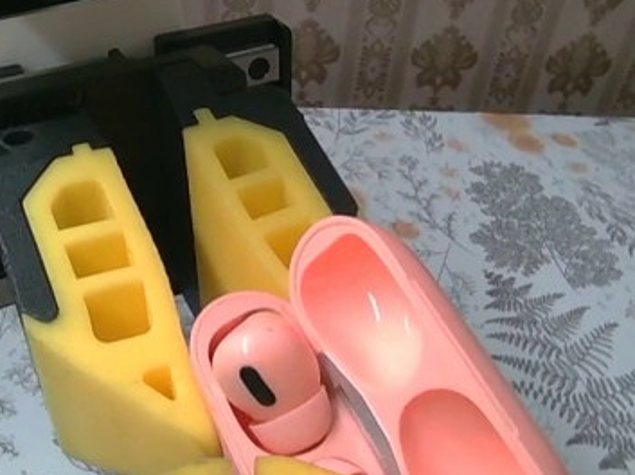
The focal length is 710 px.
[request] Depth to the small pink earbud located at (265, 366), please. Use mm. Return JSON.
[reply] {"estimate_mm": 104}
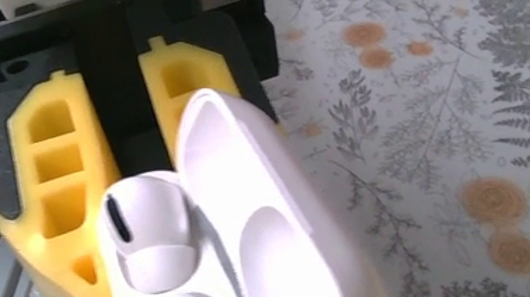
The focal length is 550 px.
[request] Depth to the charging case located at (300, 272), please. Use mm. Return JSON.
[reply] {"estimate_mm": 74}
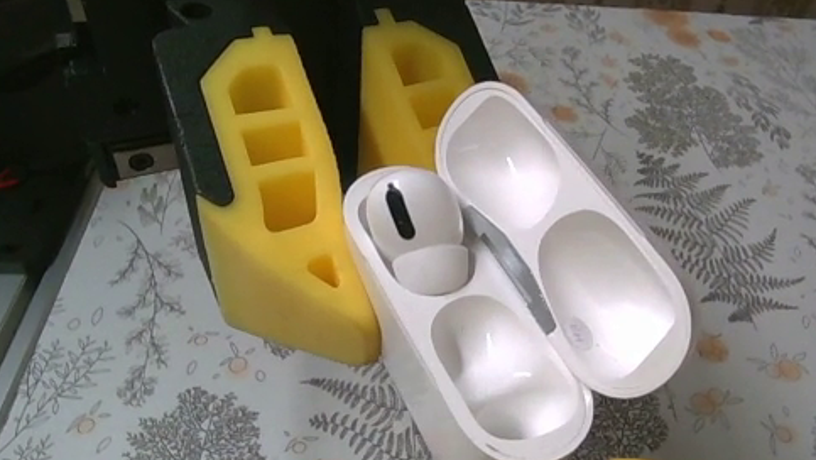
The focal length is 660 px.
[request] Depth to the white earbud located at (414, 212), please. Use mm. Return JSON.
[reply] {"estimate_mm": 105}
